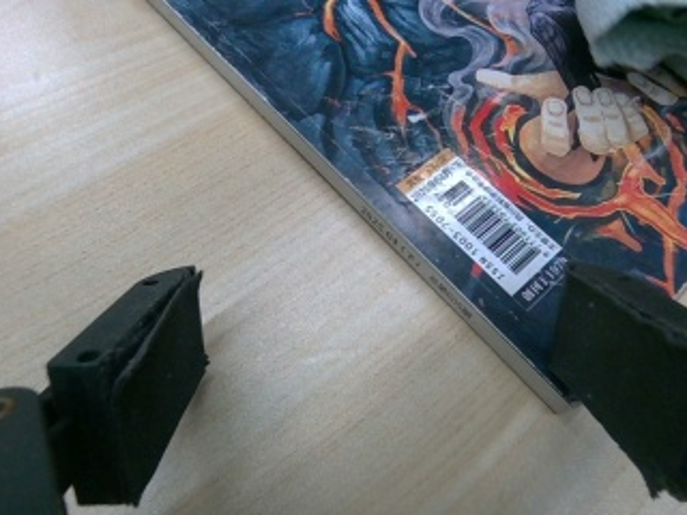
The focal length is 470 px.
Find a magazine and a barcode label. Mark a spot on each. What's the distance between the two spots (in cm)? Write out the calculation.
Magazine: pixel (520, 159), depth ≈ 12.4 cm
Barcode label: pixel (469, 209), depth ≈ 11.6 cm
Difference across the image ≈ 2.1 cm
Depth difference = 12.4 − 11.6 = 0.8 cm
Distance = √(difference across the image² + depth difference²) = √(2.1² + 0.8²) = 2.2 cm
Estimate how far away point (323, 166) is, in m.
0.123
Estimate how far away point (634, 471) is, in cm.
10.0
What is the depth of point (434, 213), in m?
0.115
